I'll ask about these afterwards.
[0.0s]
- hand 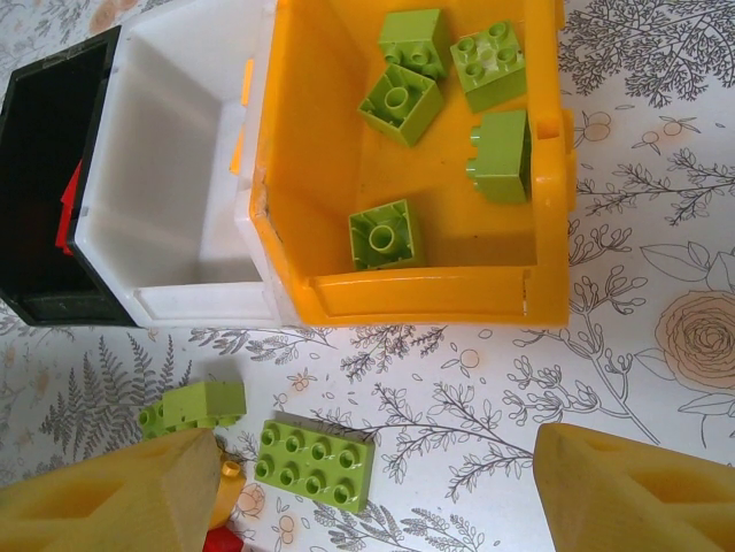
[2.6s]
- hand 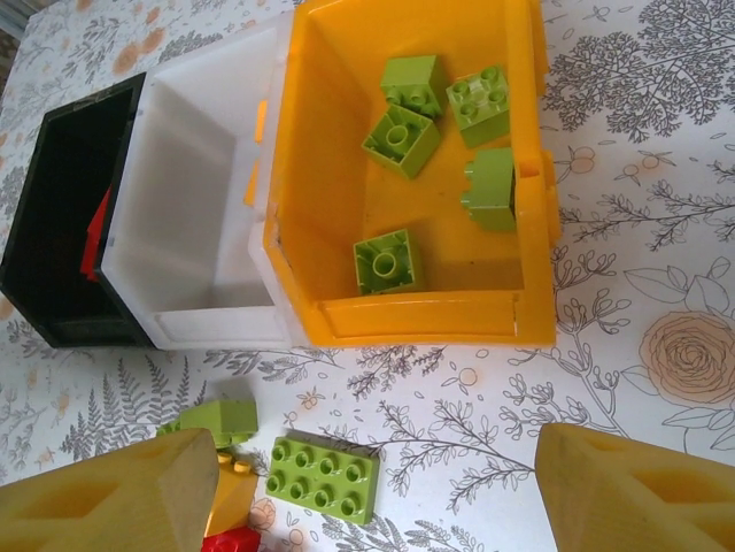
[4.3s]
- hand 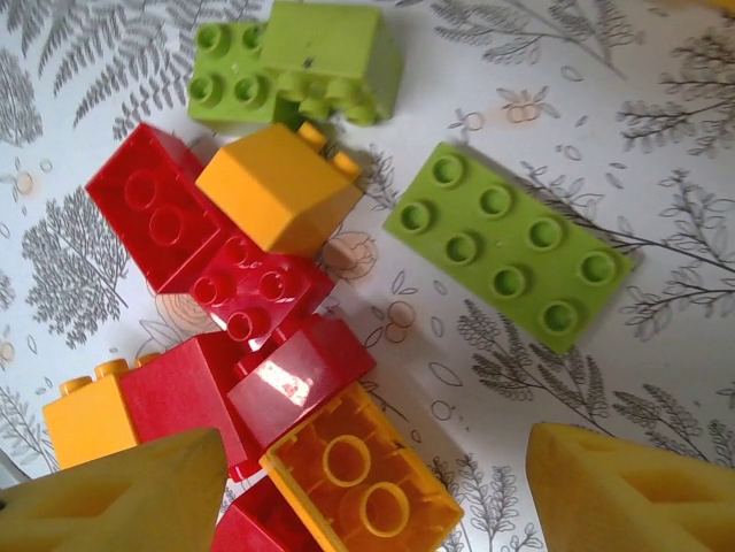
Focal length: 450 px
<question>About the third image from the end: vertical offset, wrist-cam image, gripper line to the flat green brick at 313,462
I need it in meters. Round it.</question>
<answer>Down 0.11 m</answer>
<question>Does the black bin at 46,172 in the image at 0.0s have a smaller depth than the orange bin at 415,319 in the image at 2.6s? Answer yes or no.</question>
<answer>No</answer>
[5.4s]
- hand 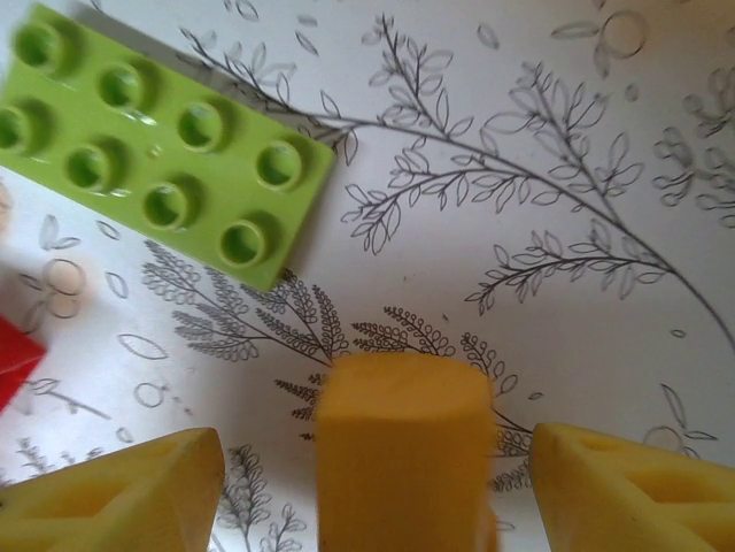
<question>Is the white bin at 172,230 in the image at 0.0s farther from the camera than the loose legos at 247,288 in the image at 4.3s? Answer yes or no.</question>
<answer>Yes</answer>
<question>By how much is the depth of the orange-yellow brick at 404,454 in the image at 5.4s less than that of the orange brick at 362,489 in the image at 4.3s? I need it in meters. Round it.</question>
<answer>0.05 m</answer>
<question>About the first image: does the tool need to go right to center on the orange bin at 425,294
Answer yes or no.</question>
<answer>Yes</answer>
